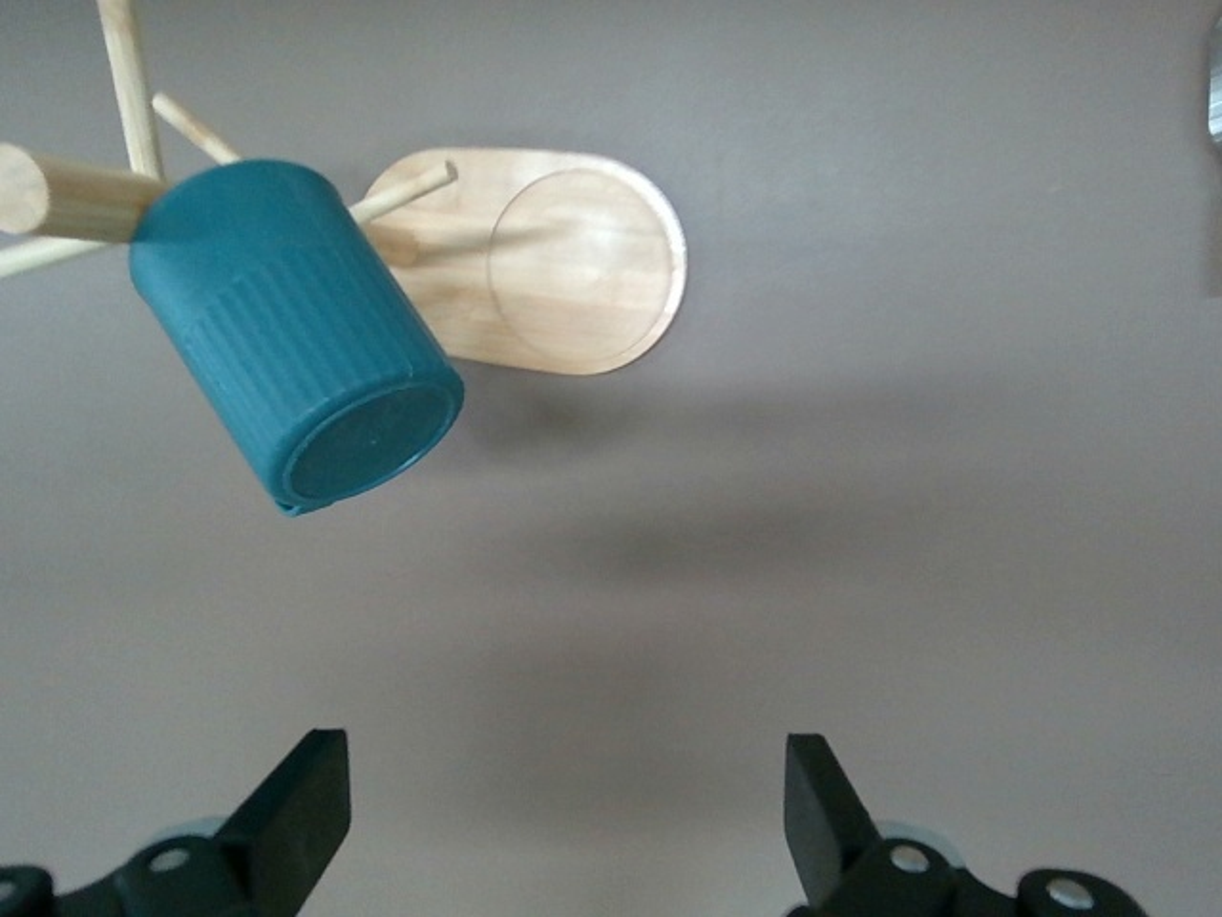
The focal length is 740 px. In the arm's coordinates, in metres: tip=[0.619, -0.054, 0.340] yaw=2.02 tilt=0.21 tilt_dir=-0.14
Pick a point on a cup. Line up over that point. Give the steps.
Cup: pixel (289, 335)
Going straight down, the gripper lands at: (661, 425)
Offset right in the picture ≈ -0.100 m
Offset up in the picture ≈ 0.085 m
Picture right, in the arm's axes = (cos(yaw), sin(yaw)) = (cos(2.02), sin(2.02)) = (-0.434, 0.901)
Picture up, in the arm's axes = (-sin(yaw), cos(yaw)) = (-0.901, -0.434)
Move = offset right × picture right + offset up × picture up = -0.100 × (-0.434, 0.901) + 0.085 × (-0.901, -0.434) = (-0.033, -0.127) m
Goal = tip + move = (0.619, -0.054) + (-0.033, -0.127) = (0.586, -0.181) m
Length of the move = √((-0.033)² + (-0.127)²) = 0.131 m
Already lined up (within 0.02 m)? 0.131 ≥ 0.02, so no
